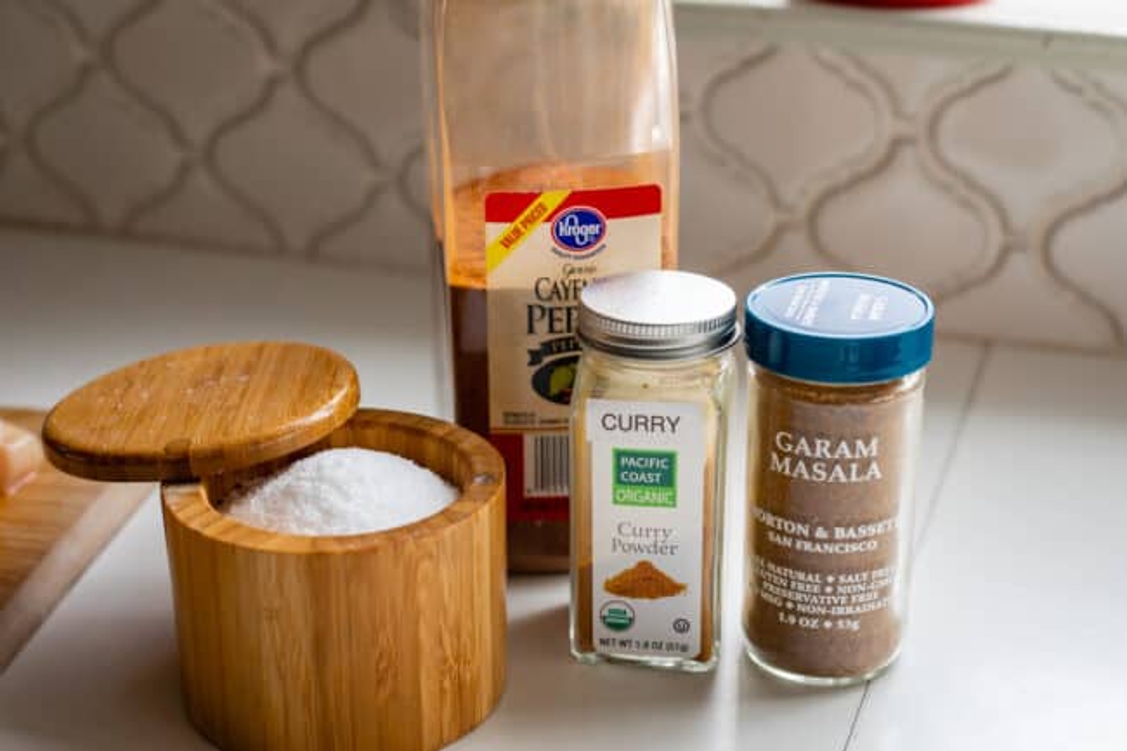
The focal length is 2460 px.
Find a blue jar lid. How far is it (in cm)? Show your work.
Pixel: (840, 328)
Endpoints: (746, 325), (933, 332)
Span in the image = sqrt((933 - 746)^2 + (332 - 325)^2) = 187 px
Real span: about 5.3 cm
Depth = focal length * real span / span in the image = 2460 * 5.3 / 187 = 69.7 cm
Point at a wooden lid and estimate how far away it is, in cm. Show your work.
Pixel: (200, 411)
Endpoints: (44, 443), (356, 384)
Span in the image = sqrt((356 - 44)^2 + (443 - 384)^2) = 318 px
Real span: about 9.3 cm
Depth = focal length * real span / span in the image = 2460 * 9.3 / 318 = 71.9 cm
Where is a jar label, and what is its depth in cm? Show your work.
Pixel: (548, 314)
Endpoints: (510, 519), (576, 193)
Span in the image = sqrt((576 - 510)^2 + (519 - 193)^2) = 333 px
Real span: about 10.3 cm
Depth = focal length * real span / span in the image = 2460 * 10.3 / 333 = 76.1 cm
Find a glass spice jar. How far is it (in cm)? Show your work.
Pixel: (831, 470)
Endpoints: (820, 682), (841, 276)
Span in the image = sqrt((841 - 820)^2 + (682 - 276)^2) = 407 px
Real span: about 11.7 cm
Depth = focal length * real span / span in the image = 2460 * 11.7 / 407 = 70.7 cm
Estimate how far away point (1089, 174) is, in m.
0.921
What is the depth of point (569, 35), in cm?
74.9
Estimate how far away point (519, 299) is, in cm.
75.8
